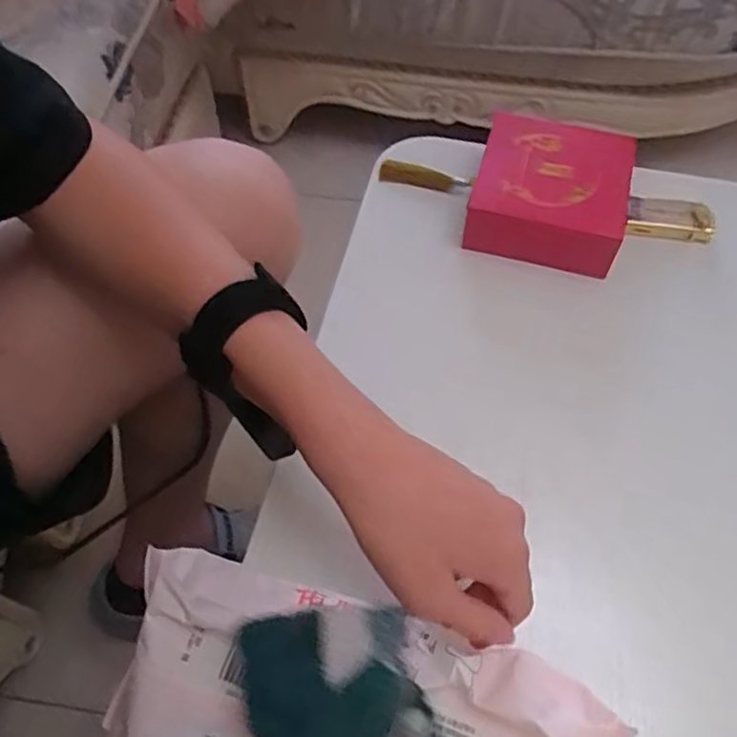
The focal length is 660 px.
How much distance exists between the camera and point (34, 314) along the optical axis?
15.15 inches

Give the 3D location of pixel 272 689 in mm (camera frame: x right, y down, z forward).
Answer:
(-41, 136, 277)

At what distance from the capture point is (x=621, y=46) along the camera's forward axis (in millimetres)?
845

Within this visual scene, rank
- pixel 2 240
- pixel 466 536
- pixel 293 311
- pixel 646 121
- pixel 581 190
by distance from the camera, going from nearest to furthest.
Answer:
pixel 466 536
pixel 293 311
pixel 2 240
pixel 581 190
pixel 646 121

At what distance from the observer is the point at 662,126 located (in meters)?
1.016

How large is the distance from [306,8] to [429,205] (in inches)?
19.23

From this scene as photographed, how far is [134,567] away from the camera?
0.704 metres

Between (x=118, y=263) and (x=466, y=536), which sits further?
(x=118, y=263)

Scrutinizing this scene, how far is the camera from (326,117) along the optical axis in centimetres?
104.9

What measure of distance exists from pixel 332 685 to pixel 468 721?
8.5 centimetres

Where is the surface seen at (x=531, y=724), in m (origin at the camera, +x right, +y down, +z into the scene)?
(0.073, 0.159, 0.292)

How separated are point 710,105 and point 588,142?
607mm

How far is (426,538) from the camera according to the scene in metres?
0.295

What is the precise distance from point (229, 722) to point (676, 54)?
0.911 m

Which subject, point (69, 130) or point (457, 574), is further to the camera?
point (69, 130)

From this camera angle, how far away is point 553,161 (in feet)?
1.662

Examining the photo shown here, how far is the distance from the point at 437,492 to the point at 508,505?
0.137 feet

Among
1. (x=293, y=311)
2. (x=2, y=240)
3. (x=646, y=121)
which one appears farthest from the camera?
(x=646, y=121)

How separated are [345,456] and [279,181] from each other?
0.215 meters

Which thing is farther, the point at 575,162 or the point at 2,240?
the point at 575,162

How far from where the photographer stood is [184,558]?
1.206ft

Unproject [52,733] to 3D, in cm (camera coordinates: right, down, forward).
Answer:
(-33.8, 39.0, 70.0)

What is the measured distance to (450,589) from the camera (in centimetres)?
30.0
